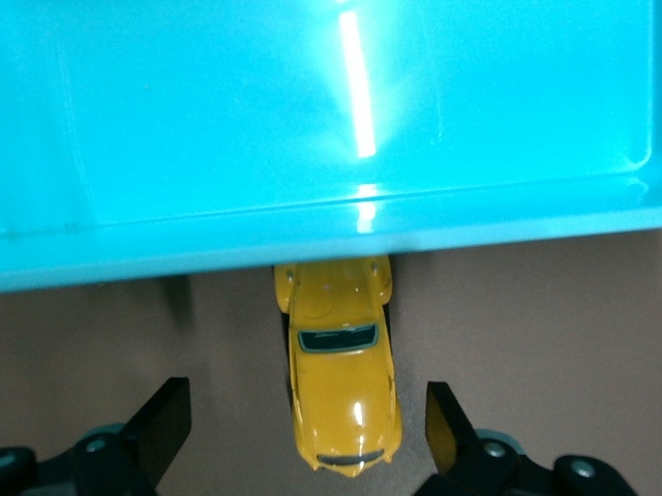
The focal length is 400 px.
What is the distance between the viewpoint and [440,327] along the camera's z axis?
0.18 metres

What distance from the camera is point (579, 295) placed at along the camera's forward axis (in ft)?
0.61

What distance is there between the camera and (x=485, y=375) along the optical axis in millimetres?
189

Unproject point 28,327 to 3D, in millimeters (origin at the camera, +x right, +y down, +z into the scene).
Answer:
(-137, 33, 178)

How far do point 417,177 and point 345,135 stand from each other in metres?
0.04

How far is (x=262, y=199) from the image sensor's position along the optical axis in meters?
0.17

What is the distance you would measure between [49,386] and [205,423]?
0.238 ft

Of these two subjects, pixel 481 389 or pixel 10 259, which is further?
pixel 481 389

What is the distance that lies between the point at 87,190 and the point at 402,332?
152 millimetres

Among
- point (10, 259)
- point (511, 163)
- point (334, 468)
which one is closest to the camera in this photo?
point (10, 259)

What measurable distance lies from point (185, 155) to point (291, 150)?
0.04 meters

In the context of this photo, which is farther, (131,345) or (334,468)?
(131,345)

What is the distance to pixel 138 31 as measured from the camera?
6.44 inches

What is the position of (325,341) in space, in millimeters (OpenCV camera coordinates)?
(-3, 34, 154)

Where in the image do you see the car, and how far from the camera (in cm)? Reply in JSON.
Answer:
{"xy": [341, 392], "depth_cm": 15.2}

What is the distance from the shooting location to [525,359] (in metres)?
0.19

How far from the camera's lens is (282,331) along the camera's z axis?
18.2 centimetres

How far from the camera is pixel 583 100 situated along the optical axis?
0.572ft
